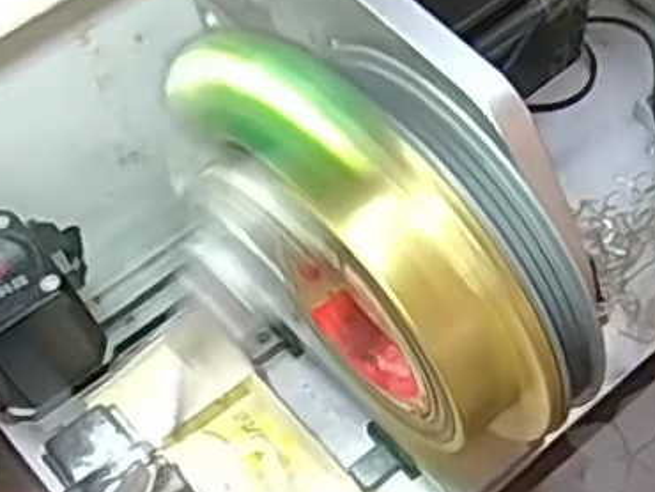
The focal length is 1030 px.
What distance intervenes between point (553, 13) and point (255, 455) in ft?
0.667

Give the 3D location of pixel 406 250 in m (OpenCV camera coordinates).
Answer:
(0.019, 0.001, 0.247)

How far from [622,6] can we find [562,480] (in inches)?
9.37

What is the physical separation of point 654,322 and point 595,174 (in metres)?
0.080

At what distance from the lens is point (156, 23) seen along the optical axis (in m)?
0.376

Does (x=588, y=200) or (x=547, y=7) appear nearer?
(x=547, y=7)

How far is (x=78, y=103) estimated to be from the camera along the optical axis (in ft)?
1.258

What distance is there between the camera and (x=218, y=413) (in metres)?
0.415

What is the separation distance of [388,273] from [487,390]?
4.2 cm

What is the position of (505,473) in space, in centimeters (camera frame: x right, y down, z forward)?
(6.7, 8.6, 37.9)

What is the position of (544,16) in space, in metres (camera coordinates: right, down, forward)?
(0.080, -0.084, 0.384)

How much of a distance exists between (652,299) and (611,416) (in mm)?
53

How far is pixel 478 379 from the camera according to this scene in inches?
10.14

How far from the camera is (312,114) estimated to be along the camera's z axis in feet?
0.766

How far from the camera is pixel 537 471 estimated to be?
0.412 metres

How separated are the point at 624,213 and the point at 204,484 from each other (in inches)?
8.40

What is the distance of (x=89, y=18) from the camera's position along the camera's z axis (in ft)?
1.171

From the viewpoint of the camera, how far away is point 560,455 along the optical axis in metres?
0.414

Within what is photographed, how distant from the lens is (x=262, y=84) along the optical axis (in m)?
0.243
